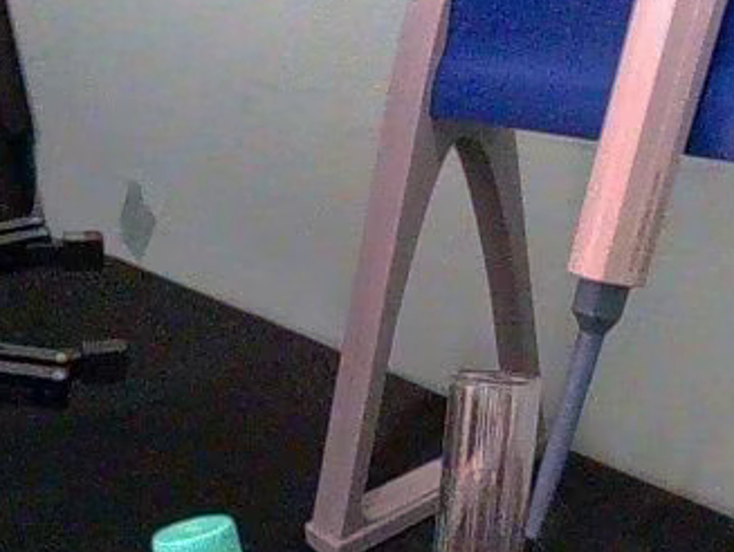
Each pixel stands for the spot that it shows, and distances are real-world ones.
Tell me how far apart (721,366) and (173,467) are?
302 mm

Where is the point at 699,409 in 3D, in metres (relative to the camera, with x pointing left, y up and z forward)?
(-0.174, -0.070, 0.450)

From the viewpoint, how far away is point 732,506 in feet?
1.458

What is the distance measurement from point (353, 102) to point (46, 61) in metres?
0.449

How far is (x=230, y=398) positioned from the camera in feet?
1.918

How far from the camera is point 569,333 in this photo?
0.503 metres

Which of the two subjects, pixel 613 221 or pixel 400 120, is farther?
pixel 400 120

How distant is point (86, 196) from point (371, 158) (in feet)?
1.421

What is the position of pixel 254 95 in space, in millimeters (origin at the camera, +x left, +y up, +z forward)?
(82, 133, 684)

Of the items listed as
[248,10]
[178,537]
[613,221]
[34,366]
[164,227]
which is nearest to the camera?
[178,537]

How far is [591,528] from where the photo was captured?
1.416ft

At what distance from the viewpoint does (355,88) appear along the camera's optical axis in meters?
0.600

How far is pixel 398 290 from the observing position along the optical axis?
0.394 meters

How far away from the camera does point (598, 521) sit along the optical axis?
1.438 feet

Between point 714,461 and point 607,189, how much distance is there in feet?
0.764

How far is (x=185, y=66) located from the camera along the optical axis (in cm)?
74.3

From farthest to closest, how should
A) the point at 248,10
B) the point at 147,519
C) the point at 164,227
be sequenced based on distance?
the point at 164,227, the point at 248,10, the point at 147,519

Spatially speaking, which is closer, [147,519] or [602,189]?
[602,189]

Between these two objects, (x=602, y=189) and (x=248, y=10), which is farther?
(x=248, y=10)

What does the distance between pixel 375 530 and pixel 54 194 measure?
26.98 inches

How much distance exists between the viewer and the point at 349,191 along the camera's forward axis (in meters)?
0.626

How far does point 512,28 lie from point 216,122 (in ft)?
1.354

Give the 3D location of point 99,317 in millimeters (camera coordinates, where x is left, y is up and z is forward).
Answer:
(219, -36, 741)
